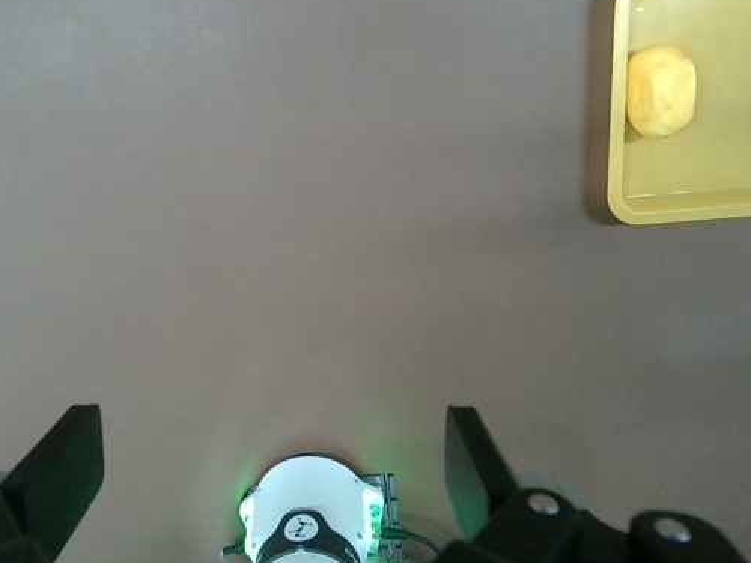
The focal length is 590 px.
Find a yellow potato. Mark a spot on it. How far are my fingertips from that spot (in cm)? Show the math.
Where the fingertips would meet: pixel (275, 445), depth ≈ 16.4 cm
Yellow potato: pixel (659, 98), depth ≈ 57.2 cm
Forward = object depth - fingertip depth = 57.2 - 16.4 = 40.8 cm
Right of the fingertips ≈ 35.5 cm
Down from the fingertips ≈ -18.7 cm
Straight-line distance = √(forward² + right² + down²) = √(40.8² + 35.5² + (-18.7)²) = 57.2 cm
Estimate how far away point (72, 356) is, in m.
0.716
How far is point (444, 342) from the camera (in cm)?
68.7
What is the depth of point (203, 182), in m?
0.654
